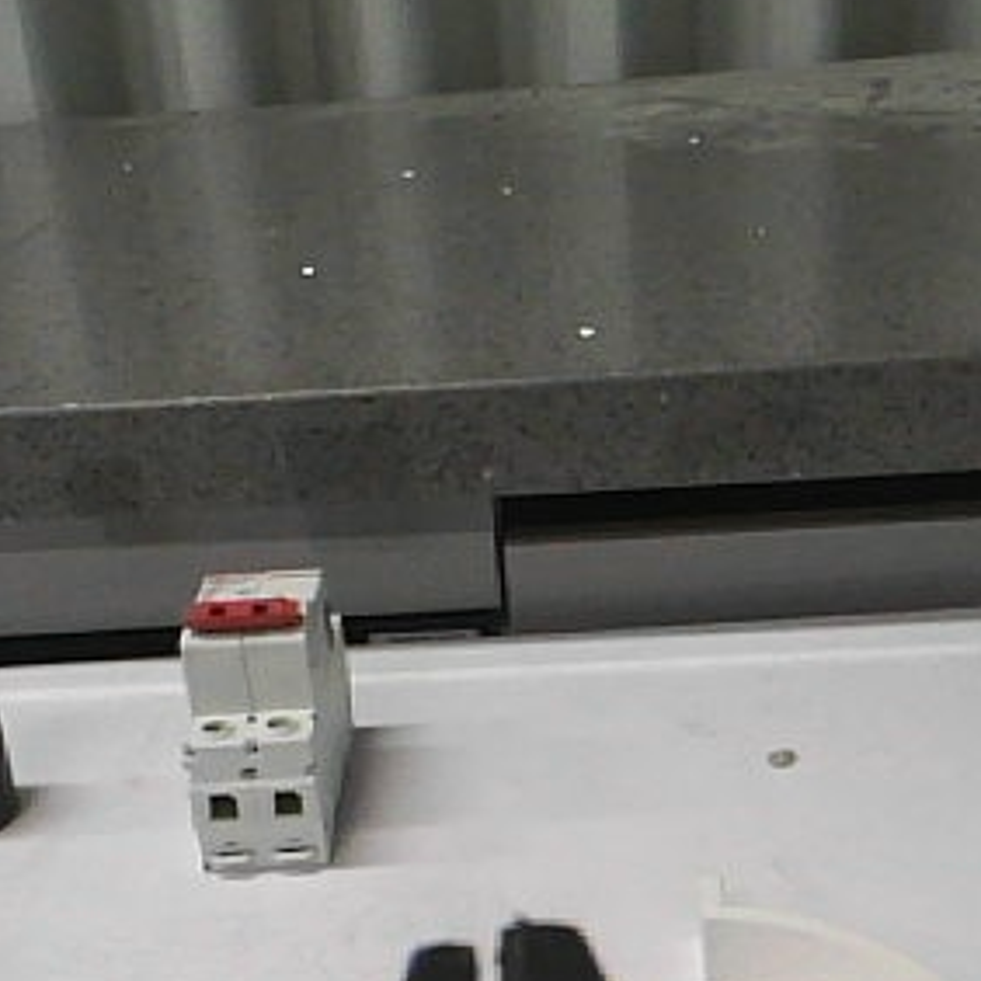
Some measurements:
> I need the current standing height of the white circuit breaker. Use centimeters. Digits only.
7.1
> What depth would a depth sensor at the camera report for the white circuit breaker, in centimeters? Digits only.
46.5
